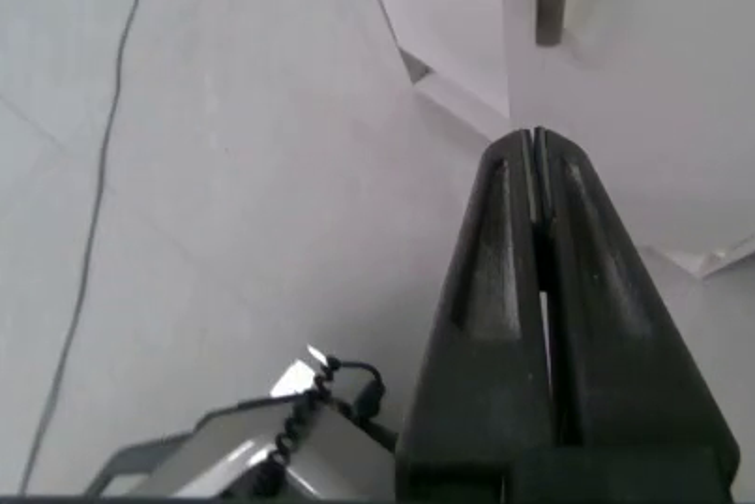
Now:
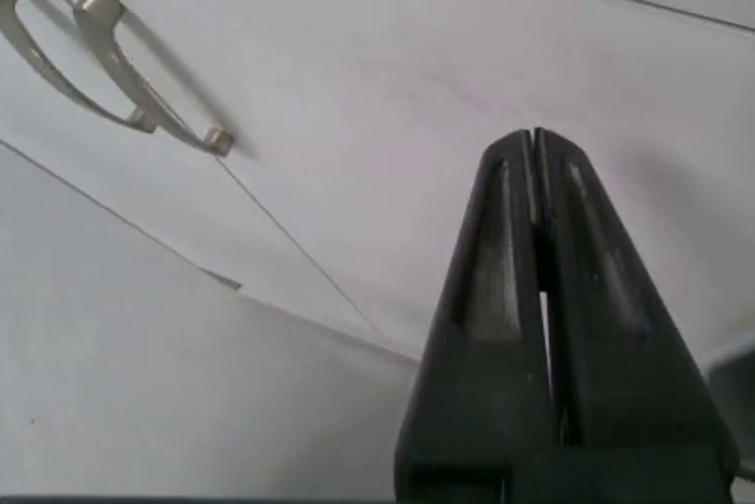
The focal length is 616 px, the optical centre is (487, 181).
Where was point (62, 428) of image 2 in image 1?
[256, 161]
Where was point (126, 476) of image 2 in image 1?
[300, 214]
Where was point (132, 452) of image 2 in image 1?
[308, 196]
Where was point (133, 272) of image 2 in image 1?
[333, 49]
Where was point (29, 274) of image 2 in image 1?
[246, 28]
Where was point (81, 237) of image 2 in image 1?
[293, 7]
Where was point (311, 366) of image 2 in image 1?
[471, 168]
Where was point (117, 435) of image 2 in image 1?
[298, 179]
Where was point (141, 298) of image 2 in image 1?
[335, 73]
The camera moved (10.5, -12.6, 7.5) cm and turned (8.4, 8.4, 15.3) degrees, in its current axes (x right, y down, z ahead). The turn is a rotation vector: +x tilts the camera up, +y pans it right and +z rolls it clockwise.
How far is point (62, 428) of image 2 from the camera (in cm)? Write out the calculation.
Same point in image 1: (256, 161)
Lens distortion: small
With the camera's turn undone = (256, 161) rotated by (-8.4, -8.4, -15.3) degrees = (159, 332)
Shift in x = 159 - 62 = 97 px
Pixels from centre = 159 - 487 = -328 px
Depth = (focal length * move right - pixels from centre * move ahead) / shift = (616 * 10.5 - (-328) * 7.5) / 97 = (6468 - (-2460)) / 97 = 8928 / 97 = 92.0 cm
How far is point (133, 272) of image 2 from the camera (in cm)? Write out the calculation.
Same point in image 1: (333, 49)
Lens distortion: small
With the camera's turn undone = (333, 49) rotated by (-8.4, -8.4, -15.3) degrees = (218, 195)
Shift in x = 218 - 133 = 85 px
Pixels from centre = 218 - 487 = -269 px
Depth = (focal length * move right - pixels from centre * move ahead) / shift = (616 * 10.5 - (-269) * 7.5) / 85 = (6468 - (-2017.5)) / 85 = 8485.5 / 85 = 99.8 cm
